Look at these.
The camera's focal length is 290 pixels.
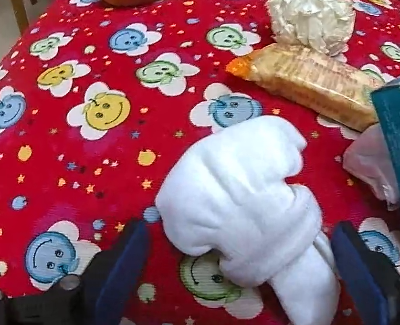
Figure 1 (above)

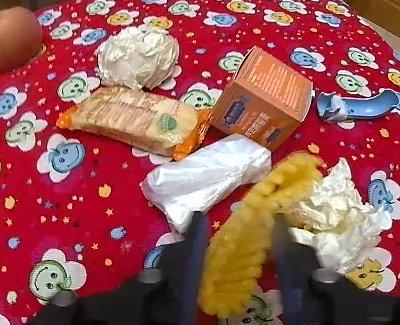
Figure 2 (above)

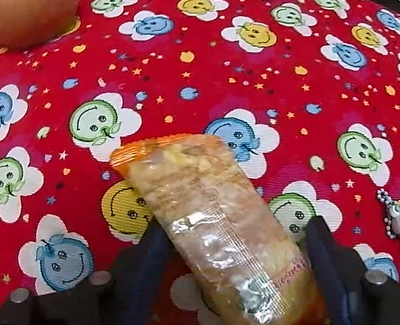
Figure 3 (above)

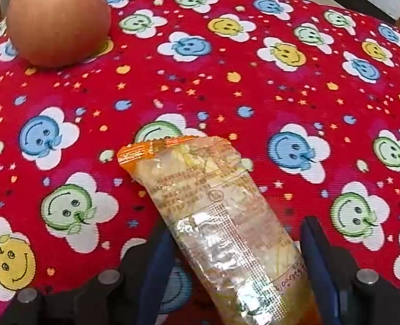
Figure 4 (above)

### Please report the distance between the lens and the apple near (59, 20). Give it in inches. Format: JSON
{"value_in": 6.0}

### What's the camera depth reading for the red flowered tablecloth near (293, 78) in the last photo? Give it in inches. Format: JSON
{"value_in": 7.5}

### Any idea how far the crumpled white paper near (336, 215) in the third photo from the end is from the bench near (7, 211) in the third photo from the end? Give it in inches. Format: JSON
{"value_in": 7.9}

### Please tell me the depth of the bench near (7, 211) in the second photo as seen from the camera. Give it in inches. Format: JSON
{"value_in": 6.6}

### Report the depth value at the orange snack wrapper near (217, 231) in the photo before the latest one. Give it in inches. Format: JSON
{"value_in": 4.1}

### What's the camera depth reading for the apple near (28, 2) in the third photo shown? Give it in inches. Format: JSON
{"value_in": 5.8}

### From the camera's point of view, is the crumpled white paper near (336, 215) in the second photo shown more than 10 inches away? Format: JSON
{"value": false}

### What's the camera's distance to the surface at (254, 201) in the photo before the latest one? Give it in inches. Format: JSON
{"value_in": 4.5}

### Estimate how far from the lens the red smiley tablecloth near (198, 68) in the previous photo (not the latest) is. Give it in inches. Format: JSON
{"value_in": 6.7}

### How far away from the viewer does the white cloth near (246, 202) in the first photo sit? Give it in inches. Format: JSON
{"value_in": 3.7}

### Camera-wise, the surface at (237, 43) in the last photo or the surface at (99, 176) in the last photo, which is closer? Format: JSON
{"value": "surface at (99, 176) in the last photo"}

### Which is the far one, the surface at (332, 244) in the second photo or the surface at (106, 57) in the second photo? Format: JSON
{"value": "surface at (106, 57) in the second photo"}

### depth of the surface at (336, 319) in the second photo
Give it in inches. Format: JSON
{"value_in": 2.3}

